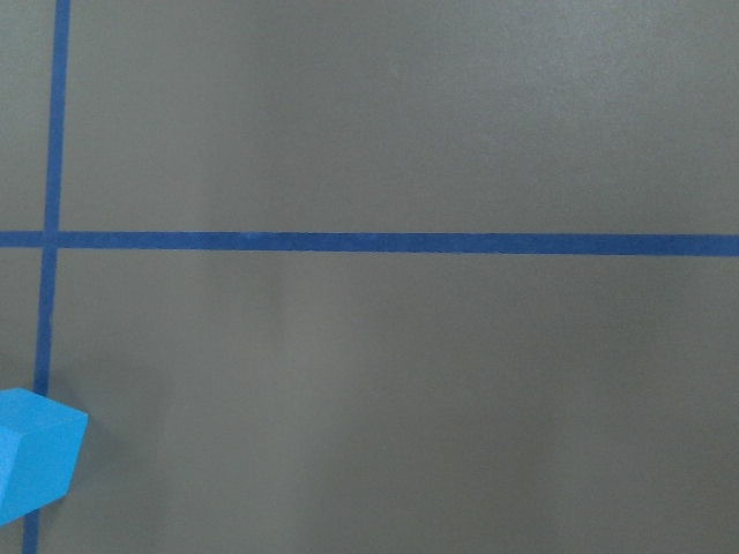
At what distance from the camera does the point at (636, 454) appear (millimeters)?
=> 251 mm
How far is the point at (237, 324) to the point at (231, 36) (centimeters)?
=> 16.2 cm
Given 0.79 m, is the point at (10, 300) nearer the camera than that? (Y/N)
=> Y
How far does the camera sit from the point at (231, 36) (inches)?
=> 11.8 in
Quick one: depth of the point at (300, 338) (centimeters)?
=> 28.3 cm
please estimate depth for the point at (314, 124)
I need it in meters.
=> 0.288 m
